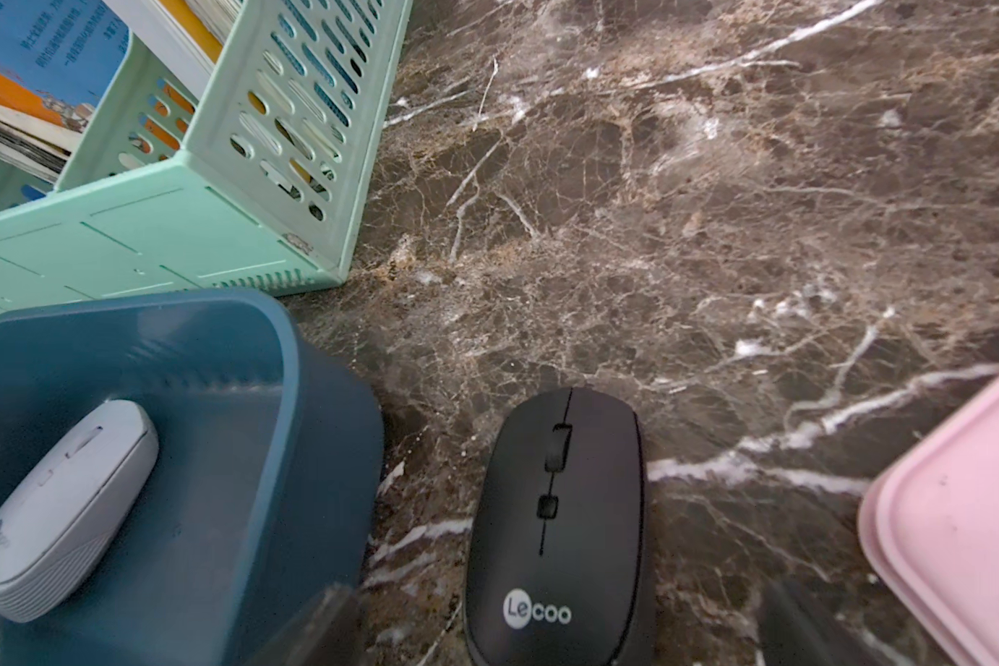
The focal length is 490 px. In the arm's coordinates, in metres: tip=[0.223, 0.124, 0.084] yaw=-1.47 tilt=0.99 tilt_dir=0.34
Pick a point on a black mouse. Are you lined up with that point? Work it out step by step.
Black mouse: pixel (559, 561)
Spot straight below the gripper: (613, 614)
Offset right in the picture ≈ -0.015 m
Offset up in the picture ≈ 0.013 m
Picture right, in the arm's axes = (cos(yaw), sin(yaw)) = (cos(-1.47), sin(-1.47)) = (0.101, -0.995)
Picture up, in the arm's axes = (-sin(yaw), cos(yaw)) = (0.995, 0.101)
Move = offset right × picture right + offset up × picture up = -0.015 × (0.101, -0.995) + 0.013 × (0.995, 0.101) = (0.011, 0.016) m
Goal = tip + move = (0.223, 0.124) + (0.011, 0.016) = (0.234, 0.140) m
Length of the move = √(0.011² + 0.016²) = 0.019 m
Lined up (within 0.02 m)? 0.019 < 0.02, so yes
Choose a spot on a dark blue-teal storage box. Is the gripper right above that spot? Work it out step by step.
Dark blue-teal storage box: pixel (285, 351)
Spot straight below the gripper: (613, 614)
Offset right in the picture ≈ -0.095 m
Offset up in the picture ≈ 0.070 m
Picture right, in the arm's axes = (cos(yaw), sin(yaw)) = (cos(-1.47), sin(-1.47)) = (0.101, -0.995)
Picture up, in the arm's axes = (-sin(yaw), cos(yaw)) = (0.995, 0.101)
Move = offset right × picture right + offset up × picture up = -0.095 × (0.101, -0.995) + 0.070 × (0.995, 0.101) = (0.060, 0.102) m
Goal = tip + move = (0.223, 0.124) + (0.060, 0.102) = (0.283, 0.226) m
Length of the move = √(0.060² + 0.102²) = 0.118 m
Lined up (within 0.02 m)? 0.118 ≥ 0.02, so no
